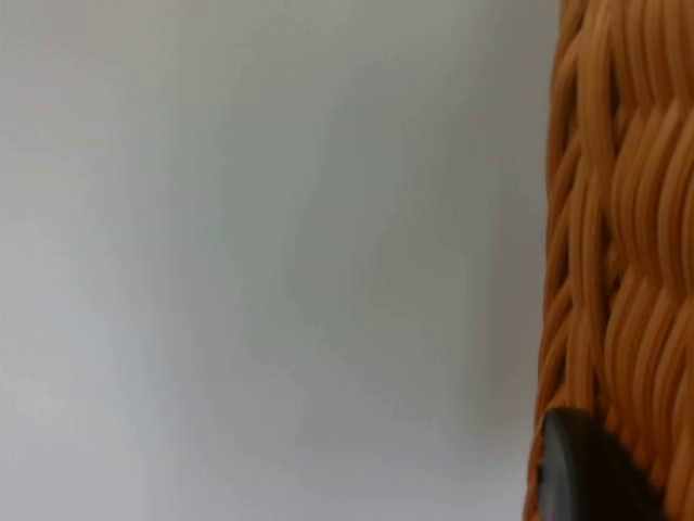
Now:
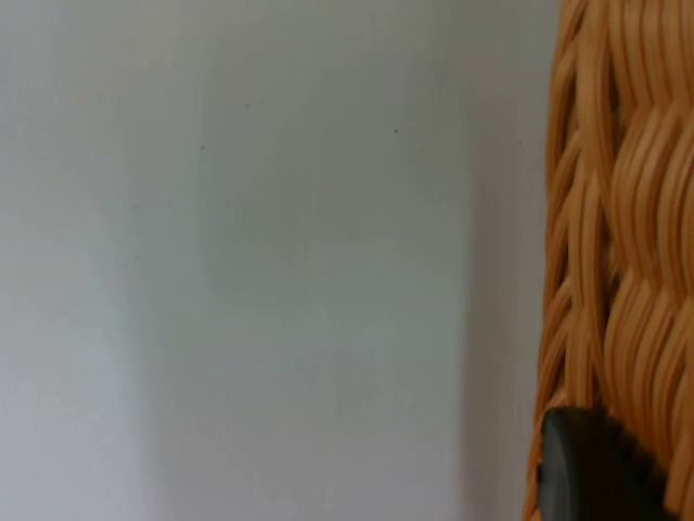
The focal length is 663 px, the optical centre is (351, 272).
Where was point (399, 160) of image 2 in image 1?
[450, 220]
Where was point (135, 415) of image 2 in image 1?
[223, 315]
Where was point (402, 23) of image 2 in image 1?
[482, 137]
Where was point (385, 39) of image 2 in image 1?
[469, 142]
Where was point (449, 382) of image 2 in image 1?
[425, 395]
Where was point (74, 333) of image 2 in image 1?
[214, 240]
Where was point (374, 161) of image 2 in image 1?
[435, 214]
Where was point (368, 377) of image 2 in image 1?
[375, 363]
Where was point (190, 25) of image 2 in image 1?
[364, 84]
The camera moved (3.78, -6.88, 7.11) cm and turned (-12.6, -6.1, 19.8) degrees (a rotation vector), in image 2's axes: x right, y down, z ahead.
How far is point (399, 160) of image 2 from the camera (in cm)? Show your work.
Same point in image 1: (450, 220)
Lens distortion: small
With the camera's turn undone = (450, 220) rotated by (12.6, 6.1, -19.8) degrees = (478, 22)
Disparity in y = 22 - 160 = -138 px
Pixels from centre = 22 - 272 = -250 px
Depth = (focal length * move down - pixels from centre * move ahead) / disparity = (663 * (-6.88) - (-250) * 7.11) / (-138) = (-4561.44 - (-1777.5)) / (-138) = -2783.94 / (-138) = 20.2 cm
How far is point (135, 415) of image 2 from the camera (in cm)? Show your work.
Same point in image 1: (223, 315)
Lens distortion: small
With the camera's turn undone = (223, 315) rotated by (12.6, 6.1, -19.8) degrees = (290, 200)
Disparity in y = 200 - 415 = -215 px
Pixels from centre = 200 - 272 = -72 px
Depth = (focal length * move down - pixels from centre * move ahead) / disparity = (663 * (-6.88) - (-72) * 7.11) / (-215) = (-4561.44 - (-511.92)) / (-215) = -4049.52 / (-215) = 18.8 cm
